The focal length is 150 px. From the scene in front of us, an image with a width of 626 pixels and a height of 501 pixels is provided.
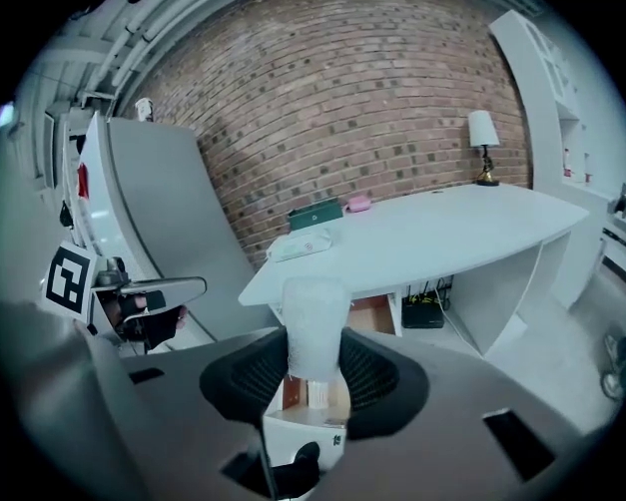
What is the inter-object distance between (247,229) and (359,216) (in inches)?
27.42

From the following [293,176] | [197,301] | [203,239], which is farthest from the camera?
[293,176]

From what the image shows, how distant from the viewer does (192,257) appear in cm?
57.3

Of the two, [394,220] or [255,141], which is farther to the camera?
[255,141]

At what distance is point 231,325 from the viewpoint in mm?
673

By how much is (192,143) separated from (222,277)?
0.788 meters

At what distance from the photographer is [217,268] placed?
69.8 cm

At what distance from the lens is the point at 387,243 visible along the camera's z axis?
0.354 m

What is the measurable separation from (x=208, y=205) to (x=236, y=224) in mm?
235

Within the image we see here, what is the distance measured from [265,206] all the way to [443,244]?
2.775 feet

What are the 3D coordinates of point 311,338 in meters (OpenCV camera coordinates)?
(-0.001, 0.060, 0.094)

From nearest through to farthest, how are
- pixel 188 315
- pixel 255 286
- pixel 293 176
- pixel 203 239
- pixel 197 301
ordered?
pixel 255 286 < pixel 188 315 < pixel 197 301 < pixel 203 239 < pixel 293 176

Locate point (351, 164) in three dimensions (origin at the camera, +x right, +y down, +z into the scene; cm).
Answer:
(19.7, -43.8, 69.5)

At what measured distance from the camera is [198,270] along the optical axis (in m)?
0.589

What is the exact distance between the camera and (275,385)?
0.254 ft

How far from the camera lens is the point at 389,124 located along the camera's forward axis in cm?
57.4

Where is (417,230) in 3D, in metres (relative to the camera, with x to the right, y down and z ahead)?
(0.283, -0.056, 0.360)

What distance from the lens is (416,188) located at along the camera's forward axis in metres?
0.692

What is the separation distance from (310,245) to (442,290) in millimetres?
1018

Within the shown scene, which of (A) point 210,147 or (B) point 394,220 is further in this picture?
(A) point 210,147

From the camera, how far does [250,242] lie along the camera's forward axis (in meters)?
0.968

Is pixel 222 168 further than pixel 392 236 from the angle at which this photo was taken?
Yes

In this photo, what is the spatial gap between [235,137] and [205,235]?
571 mm
